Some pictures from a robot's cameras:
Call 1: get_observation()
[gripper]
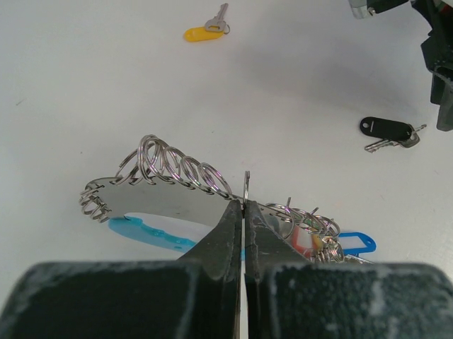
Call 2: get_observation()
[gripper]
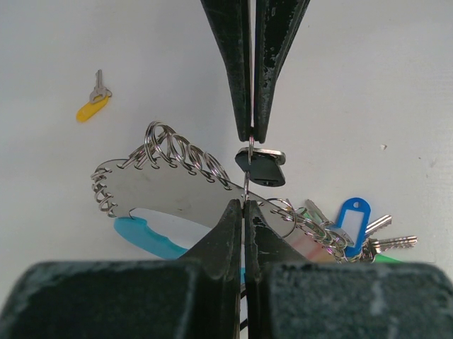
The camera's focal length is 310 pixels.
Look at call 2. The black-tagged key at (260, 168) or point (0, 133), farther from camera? point (0, 133)
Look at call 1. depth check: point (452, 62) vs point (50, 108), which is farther point (50, 108)
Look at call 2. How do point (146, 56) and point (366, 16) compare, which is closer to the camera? point (366, 16)
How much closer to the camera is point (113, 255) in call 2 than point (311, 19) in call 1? 5.1 centimetres
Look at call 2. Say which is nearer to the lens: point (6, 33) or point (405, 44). point (405, 44)
